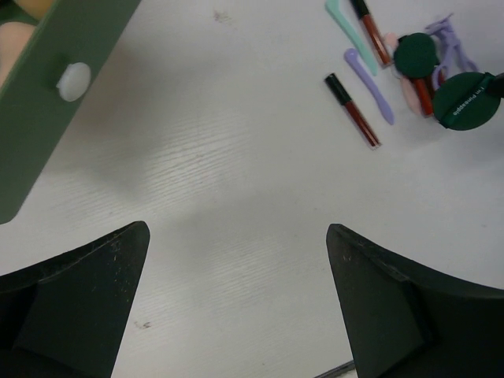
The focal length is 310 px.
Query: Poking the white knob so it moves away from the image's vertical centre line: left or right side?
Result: right
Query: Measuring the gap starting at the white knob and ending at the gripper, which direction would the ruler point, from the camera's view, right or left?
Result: right
